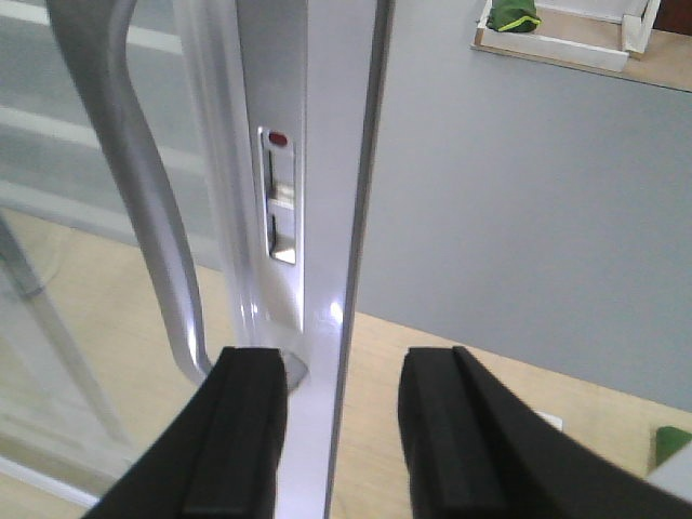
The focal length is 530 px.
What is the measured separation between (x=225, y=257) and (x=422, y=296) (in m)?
1.125

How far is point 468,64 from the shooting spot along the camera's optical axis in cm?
226.3

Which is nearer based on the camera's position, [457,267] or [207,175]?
[207,175]

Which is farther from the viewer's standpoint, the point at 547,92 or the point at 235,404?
the point at 547,92

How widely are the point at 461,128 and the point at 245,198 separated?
5.757 ft

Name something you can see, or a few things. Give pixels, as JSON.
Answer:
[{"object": "grey handle", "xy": [135, 195]}]

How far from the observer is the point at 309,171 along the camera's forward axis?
0.282 meters

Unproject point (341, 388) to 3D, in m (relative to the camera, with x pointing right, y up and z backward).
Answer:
(-0.006, -0.108, -0.396)

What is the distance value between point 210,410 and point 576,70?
248.1 centimetres

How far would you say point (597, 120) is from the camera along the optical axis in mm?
2013

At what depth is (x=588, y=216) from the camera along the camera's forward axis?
165.8 cm

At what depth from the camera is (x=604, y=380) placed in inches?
50.17

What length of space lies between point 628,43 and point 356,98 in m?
2.537

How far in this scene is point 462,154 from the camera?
6.050 feet

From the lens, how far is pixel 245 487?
0.077 m

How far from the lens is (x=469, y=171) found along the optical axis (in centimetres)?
178.2

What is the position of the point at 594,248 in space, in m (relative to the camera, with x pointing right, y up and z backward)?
(0.704, -0.018, -1.569)

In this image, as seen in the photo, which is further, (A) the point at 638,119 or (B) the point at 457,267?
(A) the point at 638,119
